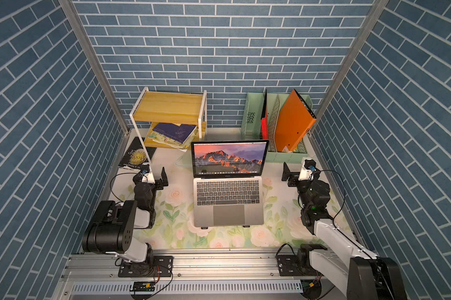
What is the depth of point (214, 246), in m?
0.802
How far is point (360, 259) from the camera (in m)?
0.441
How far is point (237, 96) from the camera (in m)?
1.076
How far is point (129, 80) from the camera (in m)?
1.008
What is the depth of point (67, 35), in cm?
76.2
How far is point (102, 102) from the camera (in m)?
1.011
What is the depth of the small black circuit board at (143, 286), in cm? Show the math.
Physical size ~ 8.2 cm
Edges: (132, 286), (154, 286)
Size in pixels = 154 - 132 = 22 px
Focal length ~ 190 px
Distance from the camera = focal length * physical size / size in pixels = 190 * 8.2 / 22 = 70.8 cm
